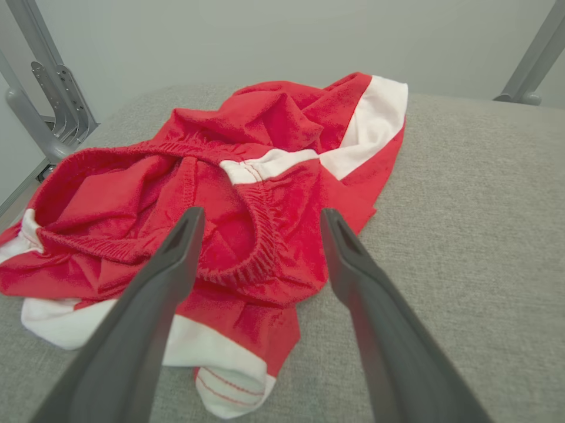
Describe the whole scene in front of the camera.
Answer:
A crumpled red garment with white trim lies on a grey, fabric-like surface. Two dark gripper fingers reach in from the bottom of the view. Behind the surface is a plain pale grey backdrop, with metal parts near the left and right edges.
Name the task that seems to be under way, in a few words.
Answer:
Picking up or folding a garment.
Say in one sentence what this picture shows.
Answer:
It shows a rumpled red and white piece of clothing on a grey surface, with a gripper's two fingers in front of it.
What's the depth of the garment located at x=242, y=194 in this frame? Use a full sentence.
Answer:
The estimated depth of the garment located at x=242, y=194 from the camera is 15.9 centimeters.
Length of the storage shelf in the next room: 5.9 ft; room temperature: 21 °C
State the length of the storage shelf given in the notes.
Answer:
The storage shelf is 5.9 ft long.
